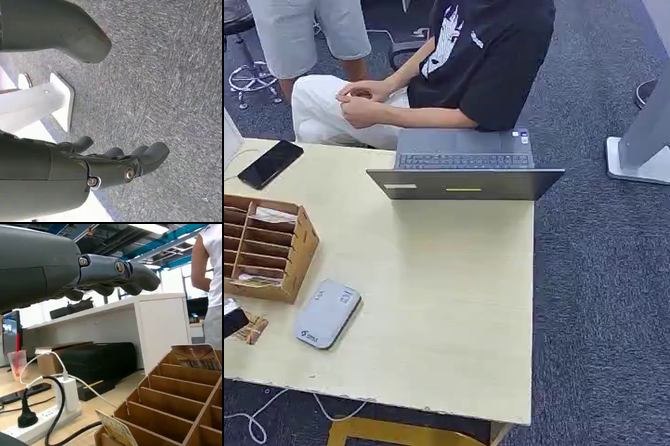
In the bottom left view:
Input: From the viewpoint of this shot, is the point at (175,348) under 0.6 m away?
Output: Yep.
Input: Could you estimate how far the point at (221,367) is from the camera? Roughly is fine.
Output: 0.26 m.
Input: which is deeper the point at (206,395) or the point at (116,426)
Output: The point at (206,395).
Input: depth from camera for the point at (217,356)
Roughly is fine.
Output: 0.28 m.
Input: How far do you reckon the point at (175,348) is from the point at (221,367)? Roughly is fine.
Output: 0.06 m.
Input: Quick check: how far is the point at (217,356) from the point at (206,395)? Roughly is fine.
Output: 0.06 m.
